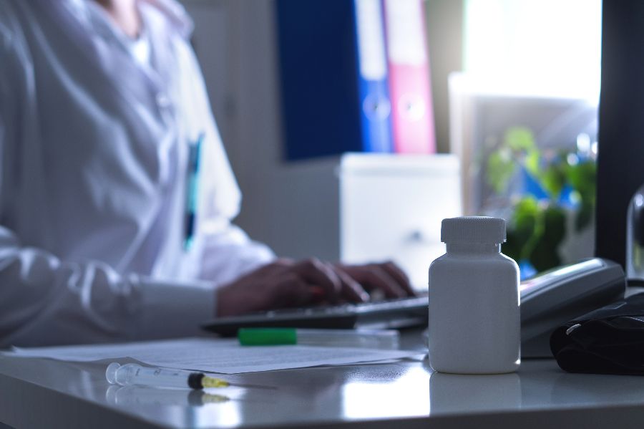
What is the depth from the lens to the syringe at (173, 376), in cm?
97.2
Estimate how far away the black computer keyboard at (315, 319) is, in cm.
131.0
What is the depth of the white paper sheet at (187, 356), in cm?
111.4
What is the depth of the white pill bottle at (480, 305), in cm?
101.4
